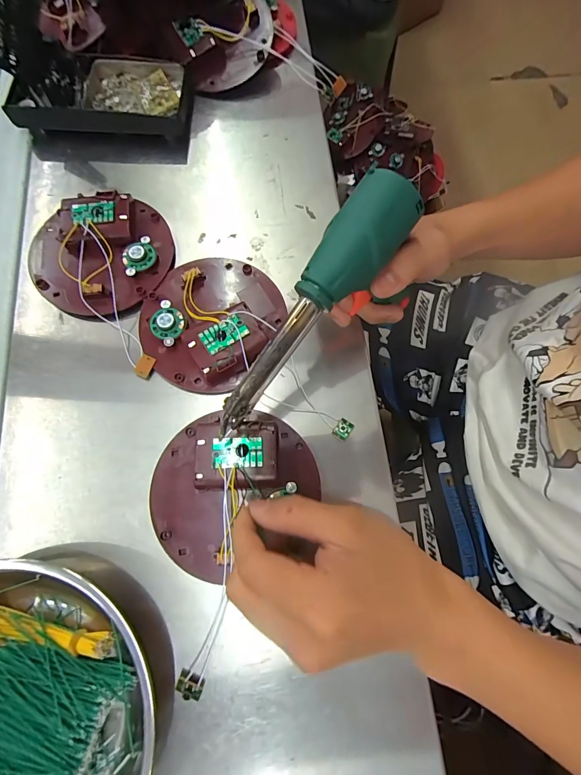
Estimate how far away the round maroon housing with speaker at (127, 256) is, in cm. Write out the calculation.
Opposite edges: (28, 255), (175, 255)
Real span ≈ 12.8 cm
Span in the image = 175 − 28 = 147 px
Focal length ≈ 360 px
Distance from the camera = focal length × real span / span in the image = 360 × 12.8 / 147 = 31.3 cm
